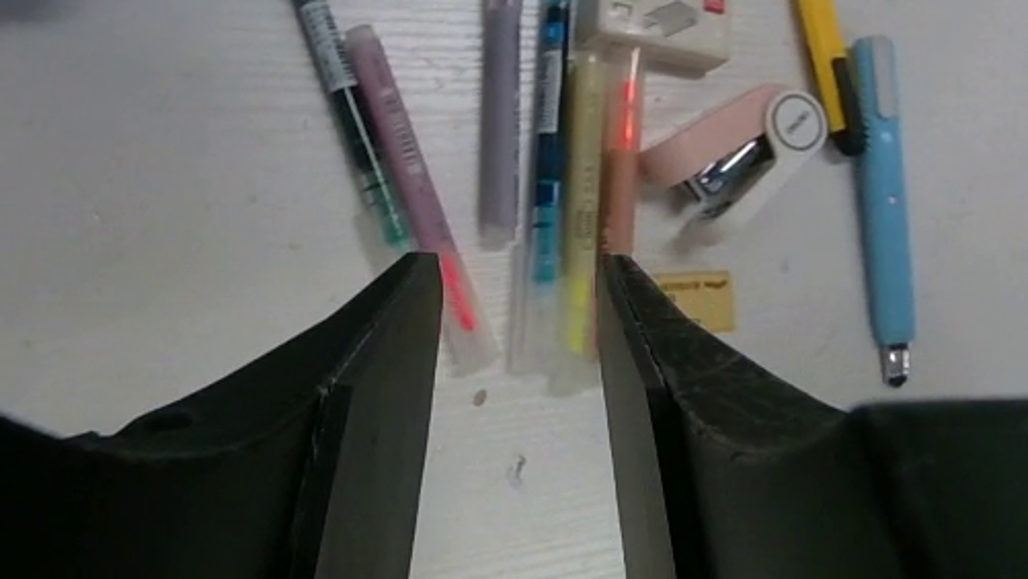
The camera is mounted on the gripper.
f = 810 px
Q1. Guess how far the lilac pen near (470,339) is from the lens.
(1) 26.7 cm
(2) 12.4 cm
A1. 1

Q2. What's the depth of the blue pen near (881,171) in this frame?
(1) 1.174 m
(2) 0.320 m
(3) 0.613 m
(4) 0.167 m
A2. 2

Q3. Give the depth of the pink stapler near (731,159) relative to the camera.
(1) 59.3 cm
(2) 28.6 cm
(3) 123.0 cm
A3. 2

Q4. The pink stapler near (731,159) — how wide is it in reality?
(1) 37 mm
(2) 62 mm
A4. 1

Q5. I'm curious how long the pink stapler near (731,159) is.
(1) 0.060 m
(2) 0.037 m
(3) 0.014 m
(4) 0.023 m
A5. 1

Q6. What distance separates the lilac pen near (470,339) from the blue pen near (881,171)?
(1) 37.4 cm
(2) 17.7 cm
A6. 2

